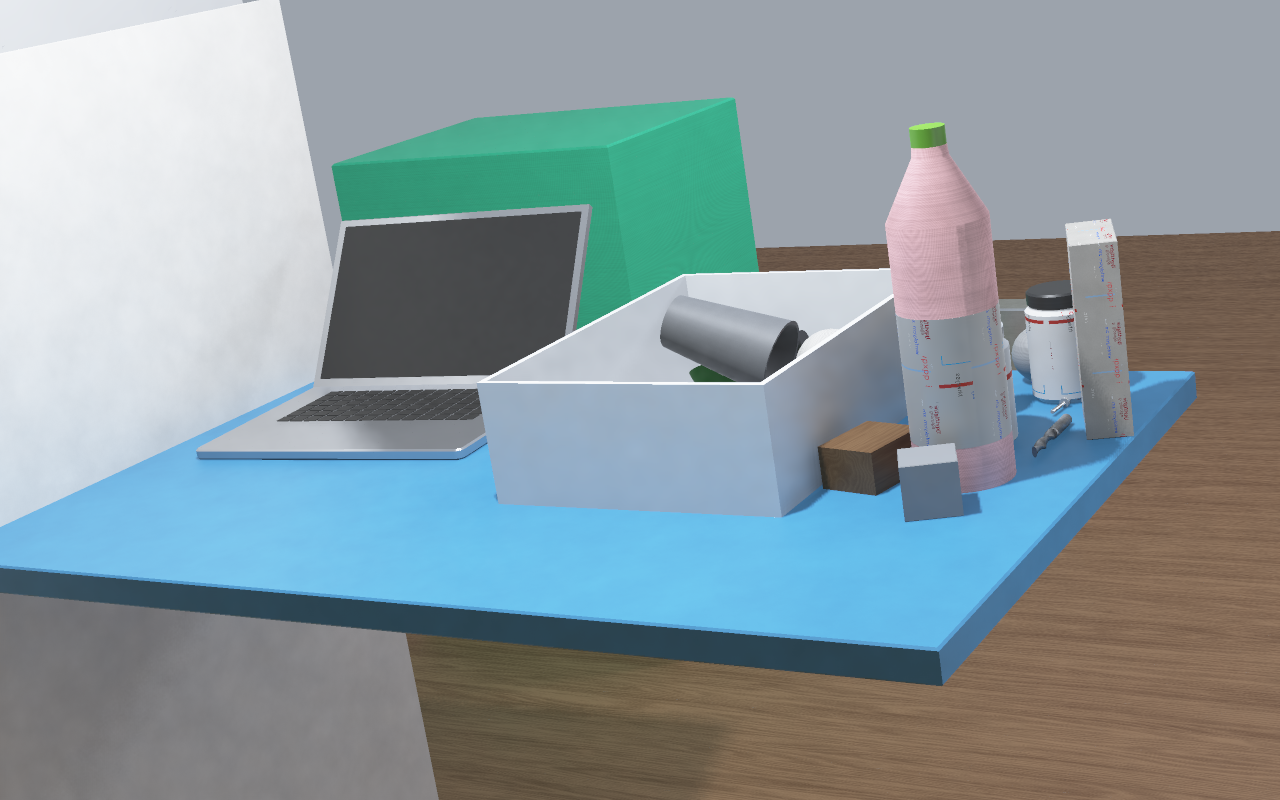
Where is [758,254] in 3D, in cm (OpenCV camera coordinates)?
(43.3, -53.1, 696.2)

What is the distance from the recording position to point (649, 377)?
2024 millimetres

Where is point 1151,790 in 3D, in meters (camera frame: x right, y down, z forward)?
(0.757, 0.578, 2.822)

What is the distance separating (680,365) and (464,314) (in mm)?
306

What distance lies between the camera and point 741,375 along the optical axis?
68.25 inches

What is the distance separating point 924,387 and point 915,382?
0.01 metres

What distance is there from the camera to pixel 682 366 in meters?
2.08

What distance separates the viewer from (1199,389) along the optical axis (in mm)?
4634

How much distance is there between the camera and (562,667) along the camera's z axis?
3.60 metres

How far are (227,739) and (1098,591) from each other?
73.29 inches

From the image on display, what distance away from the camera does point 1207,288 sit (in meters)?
5.54

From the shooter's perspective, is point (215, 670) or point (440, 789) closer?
point (215, 670)

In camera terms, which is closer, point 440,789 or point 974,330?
point 974,330

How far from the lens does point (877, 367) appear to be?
71.42 inches

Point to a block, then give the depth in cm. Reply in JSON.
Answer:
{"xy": [864, 458], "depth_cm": 165.9}

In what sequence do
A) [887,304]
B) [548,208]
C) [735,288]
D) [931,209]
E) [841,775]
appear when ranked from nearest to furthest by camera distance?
[931,209] < [887,304] < [735,288] < [548,208] < [841,775]

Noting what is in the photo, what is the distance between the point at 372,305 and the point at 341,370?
0.09 meters

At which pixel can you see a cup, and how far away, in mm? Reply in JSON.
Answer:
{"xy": [729, 338], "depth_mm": 1730}

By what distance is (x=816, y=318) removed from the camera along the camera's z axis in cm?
202.1
